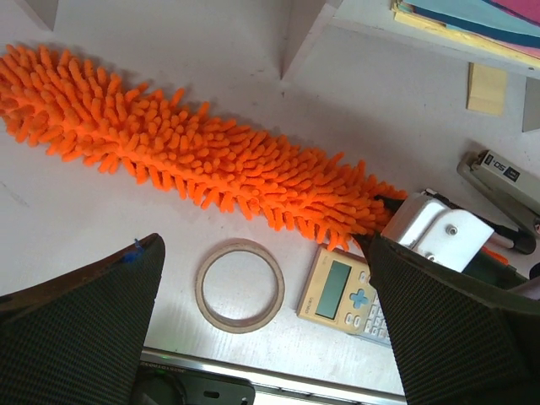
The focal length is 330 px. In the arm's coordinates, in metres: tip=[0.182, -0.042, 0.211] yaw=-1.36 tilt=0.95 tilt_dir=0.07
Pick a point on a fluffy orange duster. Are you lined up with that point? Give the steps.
Fluffy orange duster: at (66, 105)
Where the gripper would land if lowered vertically: (229, 230)
Offset right in the picture ≈ -0.151 m
Offset up in the picture ≈ 0.113 m
Picture right, in the arm's axes = (cos(yaw), sin(yaw)) = (cos(-1.36), sin(-1.36)) = (0.209, -0.978)
Picture up, in the arm's axes = (-sin(yaw), cos(yaw)) = (0.978, 0.209)
Move = offset right * picture right + offset up * picture up = -0.151 * (0.209, -0.978) + 0.113 * (0.978, 0.209) = (0.079, 0.171) m
New position = tip + move = (0.182, -0.042) + (0.079, 0.171) = (0.261, 0.129) m
Distance to move = sqrt(0.079^2 + 0.171^2) = 0.188 m
Lined up (within 0.02 m)? 0.188 >= 0.02, so no
